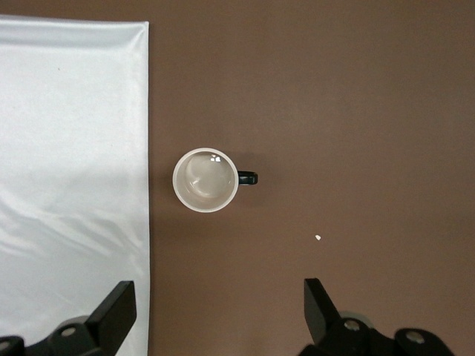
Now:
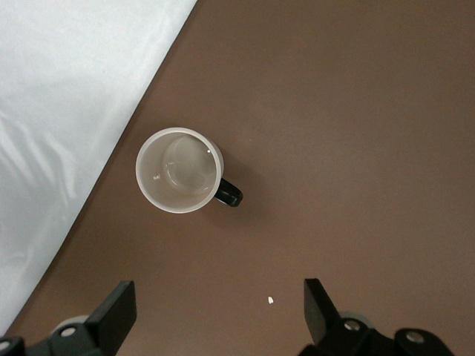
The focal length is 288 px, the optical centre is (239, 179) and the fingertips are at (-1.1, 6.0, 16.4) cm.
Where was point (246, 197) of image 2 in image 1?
[259, 173]
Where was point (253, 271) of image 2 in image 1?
[294, 224]
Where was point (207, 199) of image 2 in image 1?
[235, 189]
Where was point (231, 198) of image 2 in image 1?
[250, 178]
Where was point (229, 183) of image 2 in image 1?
[243, 171]
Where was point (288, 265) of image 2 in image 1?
[316, 206]
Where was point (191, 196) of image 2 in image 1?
[222, 194]
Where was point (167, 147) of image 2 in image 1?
[185, 172]
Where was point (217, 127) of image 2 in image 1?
[211, 137]
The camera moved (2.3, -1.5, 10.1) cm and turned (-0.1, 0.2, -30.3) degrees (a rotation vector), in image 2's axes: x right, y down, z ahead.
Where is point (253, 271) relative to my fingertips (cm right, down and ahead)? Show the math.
In image 1: (294, 224)
Lens distortion: small
Without the rotation = (294, 224) rotated by (0.1, -0.2, 30.3) degrees = (263, 245)
Disparity in y = 245 - 271 = -26 px
Pixels from centre = 245 - 179 = 66 px
Depth = (focal length * move down - pixels from centre * move ahead) / disparity = (288 * (-1.5) - 66 * 10.1) / (-26) = (-432 - 666.6) / (-26) = -1098.6 / (-26) = 42.3 cm
Right of the camera = (x - centre x) * depth / focal length = (253 - 239) * 42.3 / 288 = 2.1 cm
Down from the camera = (y - centre y) * depth / focal length = (271 - 179) * 42.3 / 288 = 13.5 cm
Offset = (right, down, depth) - fingertips = (2.1, 13.5, 42.3) - (-1.1, 6.0, 16.4) = (3.2, 7.5, 25.9) cm
Between the fingers? no
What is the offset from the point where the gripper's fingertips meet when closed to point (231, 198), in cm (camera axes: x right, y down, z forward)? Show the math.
In image 1: (250, 178)
Lens distortion: small
Without the rotation = (250, 178) rotated by (0.1, -0.2, 30.3) degrees = (248, 183)
Disparity in x = 248 - 231 = 17 px
Pixels from centre = 248 - 239 = 9 px
Depth = (focal length * move right - pixels from centre * move ahead) / disparity = (288 * 2.3 - 9 * 10.1) / 17 = (662.4 - 90.9) / 17 = 571.5 / 17 = 33.6 cm
Right of the camera = (x - centre x) * depth / focal length = (231 - 239) * 33.6 / 288 = -0.9 cm
Down from the camera = (y - centre y) * depth / focal length = (198 - 179) * 33.6 / 288 = 2.2 cm
Offset = (right, down, depth) - fingertips = (-0.9, 2.2, 33.6) - (-1.1, 6.0, 16.4) = (0.2, -3.8, 17.2) cm
Between the fingers? no
